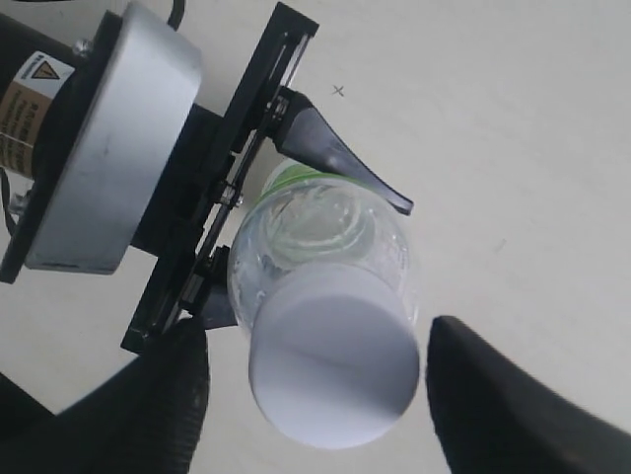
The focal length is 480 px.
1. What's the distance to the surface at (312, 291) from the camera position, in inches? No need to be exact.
4in
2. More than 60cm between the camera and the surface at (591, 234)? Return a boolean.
False
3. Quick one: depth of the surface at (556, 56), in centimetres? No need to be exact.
32cm
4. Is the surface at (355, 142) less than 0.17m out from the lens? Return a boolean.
False
